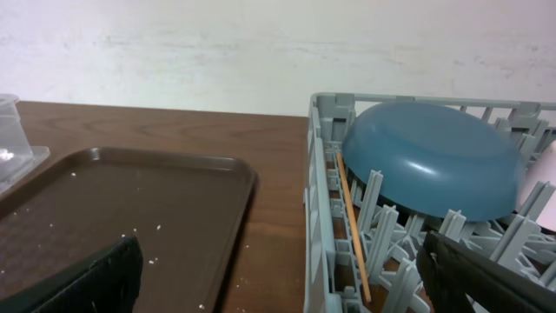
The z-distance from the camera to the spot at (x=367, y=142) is 314 mm.
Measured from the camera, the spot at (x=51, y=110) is 635 mm away.
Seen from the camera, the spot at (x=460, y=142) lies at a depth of 297 mm.
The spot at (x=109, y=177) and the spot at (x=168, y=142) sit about 126 mm from each other.
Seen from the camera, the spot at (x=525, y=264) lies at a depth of 278 mm.
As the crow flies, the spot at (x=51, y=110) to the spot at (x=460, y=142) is 786 mm.
